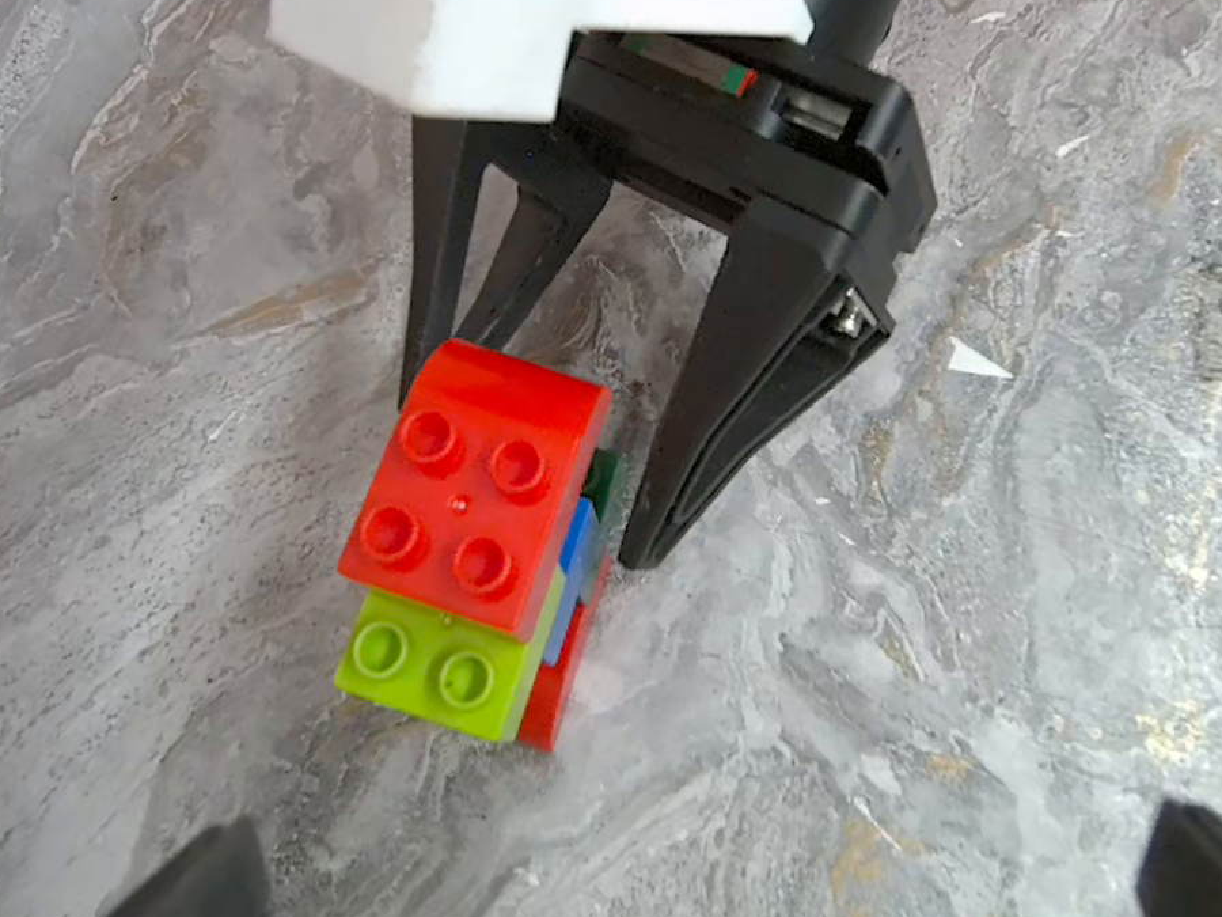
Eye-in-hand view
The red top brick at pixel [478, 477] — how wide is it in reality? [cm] 3.4
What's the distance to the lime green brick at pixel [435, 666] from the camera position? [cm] 15.9
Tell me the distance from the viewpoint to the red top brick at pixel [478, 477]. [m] 0.155
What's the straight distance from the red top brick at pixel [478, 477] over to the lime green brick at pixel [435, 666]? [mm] 32
